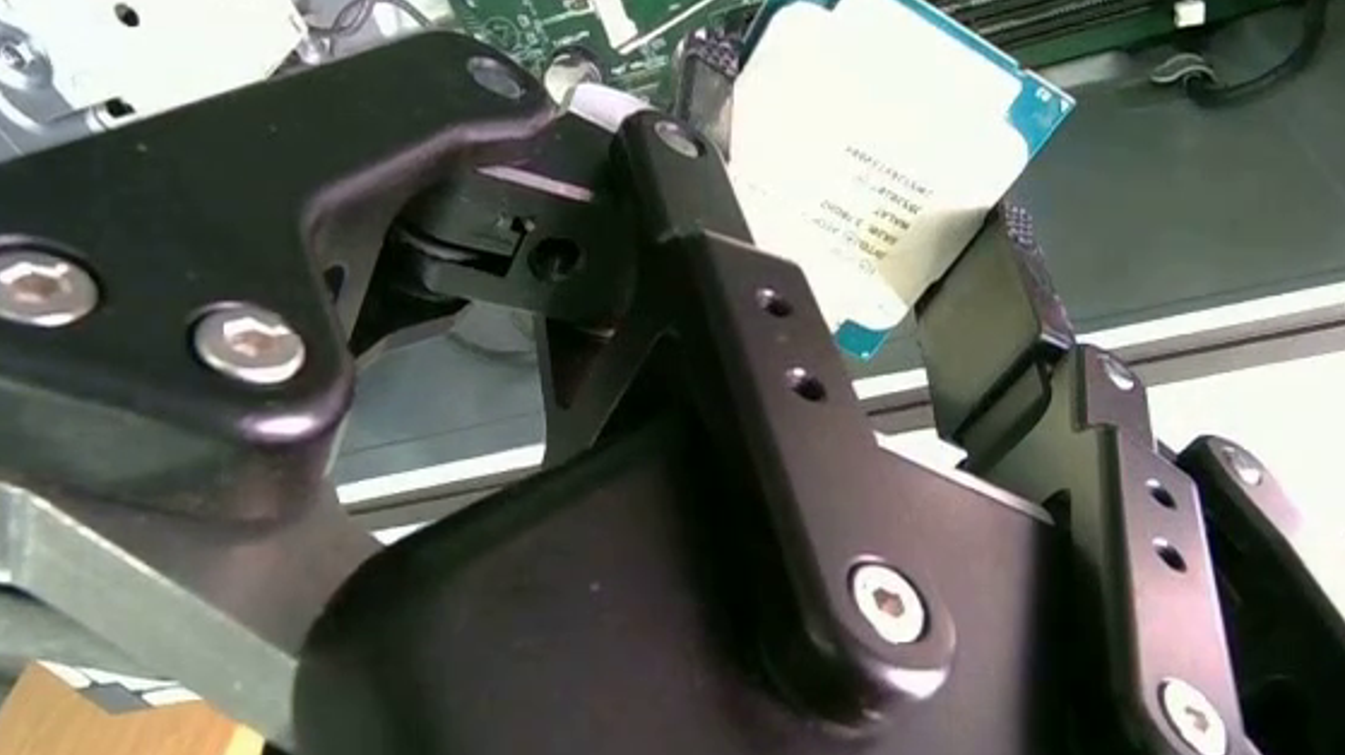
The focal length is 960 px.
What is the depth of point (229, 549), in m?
0.064
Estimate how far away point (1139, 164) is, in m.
0.277
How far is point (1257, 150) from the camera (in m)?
0.265
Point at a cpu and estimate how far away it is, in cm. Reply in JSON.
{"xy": [901, 90], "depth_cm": 13.2}
